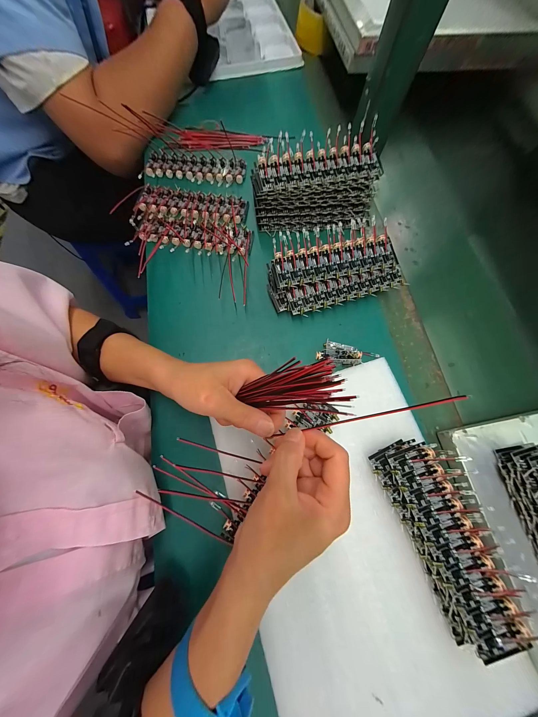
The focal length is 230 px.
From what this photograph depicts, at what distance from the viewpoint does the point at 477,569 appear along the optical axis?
0.666 ft

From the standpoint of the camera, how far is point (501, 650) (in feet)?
0.611

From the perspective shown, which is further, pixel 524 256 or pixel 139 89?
pixel 524 256

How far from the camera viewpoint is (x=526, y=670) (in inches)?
7.83

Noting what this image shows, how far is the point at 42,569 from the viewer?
0.496ft

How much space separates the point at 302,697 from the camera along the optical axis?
0.633 feet

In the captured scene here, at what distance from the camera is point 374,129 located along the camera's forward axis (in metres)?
0.302

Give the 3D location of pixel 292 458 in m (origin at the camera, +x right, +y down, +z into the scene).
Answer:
(0.015, 0.065, 0.151)

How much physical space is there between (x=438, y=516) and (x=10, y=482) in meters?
0.331

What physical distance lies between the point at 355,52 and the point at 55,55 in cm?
43.0

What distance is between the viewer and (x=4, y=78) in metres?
0.314

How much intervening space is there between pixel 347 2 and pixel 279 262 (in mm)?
747

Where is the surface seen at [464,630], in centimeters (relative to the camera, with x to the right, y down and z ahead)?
(16.4, 22.8, 19.4)

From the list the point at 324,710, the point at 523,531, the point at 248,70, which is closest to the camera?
the point at 324,710

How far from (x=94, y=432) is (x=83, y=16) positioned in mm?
801

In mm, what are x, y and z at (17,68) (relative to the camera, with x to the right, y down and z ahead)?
(-321, -370, 295)

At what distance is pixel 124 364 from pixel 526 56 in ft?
2.797

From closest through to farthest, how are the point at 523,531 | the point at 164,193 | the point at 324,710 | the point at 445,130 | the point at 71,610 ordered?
the point at 71,610 → the point at 324,710 → the point at 523,531 → the point at 164,193 → the point at 445,130

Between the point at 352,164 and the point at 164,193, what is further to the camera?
the point at 164,193

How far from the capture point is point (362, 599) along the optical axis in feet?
0.697

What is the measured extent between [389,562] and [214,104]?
79.4 centimetres

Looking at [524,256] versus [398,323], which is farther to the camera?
[524,256]

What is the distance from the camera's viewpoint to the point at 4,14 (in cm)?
26.7
